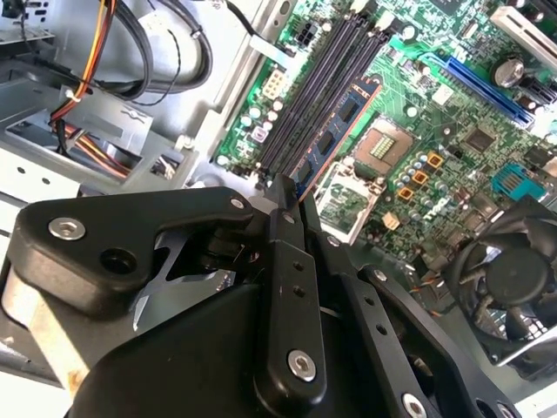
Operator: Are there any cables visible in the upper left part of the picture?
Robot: Yes, several cables are visible.
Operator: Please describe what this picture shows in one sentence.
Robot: A black robotic gripper holds a memory module over a circuit board inside an open computer case.
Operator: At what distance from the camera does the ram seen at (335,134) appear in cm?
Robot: 14.7 centimetres.
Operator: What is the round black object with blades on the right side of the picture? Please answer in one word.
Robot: Fan
